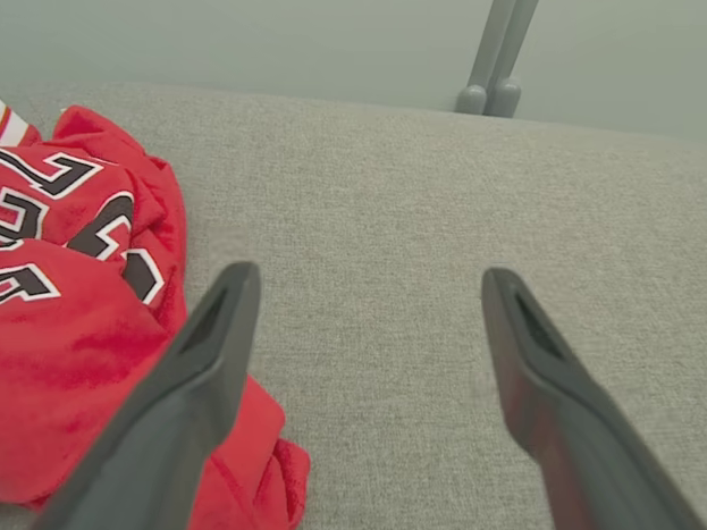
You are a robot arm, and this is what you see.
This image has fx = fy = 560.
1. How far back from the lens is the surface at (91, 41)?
63.8 centimetres
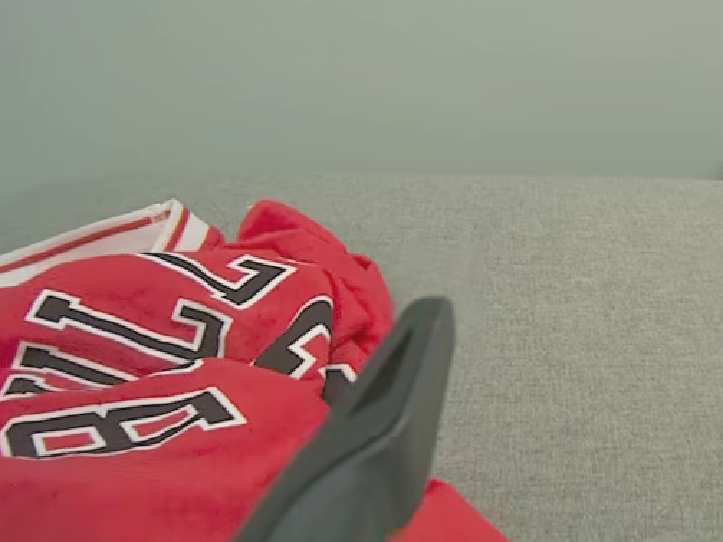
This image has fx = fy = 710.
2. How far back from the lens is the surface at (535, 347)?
28.5 centimetres
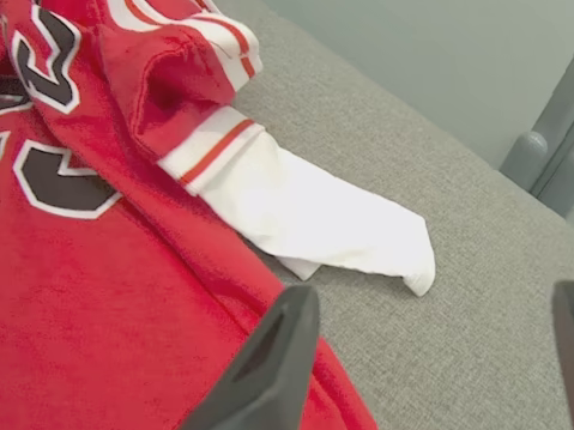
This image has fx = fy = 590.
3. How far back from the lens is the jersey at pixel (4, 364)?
18.1 centimetres
